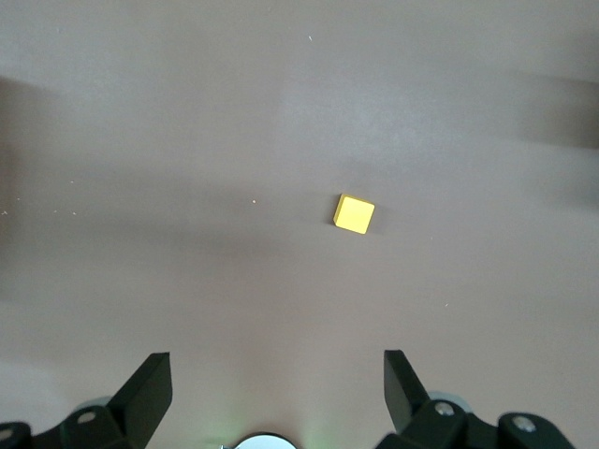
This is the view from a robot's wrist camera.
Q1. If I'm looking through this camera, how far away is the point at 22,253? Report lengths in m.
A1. 0.644 meters, roughly.

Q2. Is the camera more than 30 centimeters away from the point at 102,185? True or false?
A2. true

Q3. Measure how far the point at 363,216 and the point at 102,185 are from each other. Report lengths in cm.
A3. Estimated: 44.4 centimeters.

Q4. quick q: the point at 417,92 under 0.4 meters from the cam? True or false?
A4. false

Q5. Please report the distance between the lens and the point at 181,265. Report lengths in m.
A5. Approximately 0.643 meters.

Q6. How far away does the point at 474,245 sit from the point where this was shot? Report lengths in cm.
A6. The camera is 62.6 centimeters from the point at 474,245.

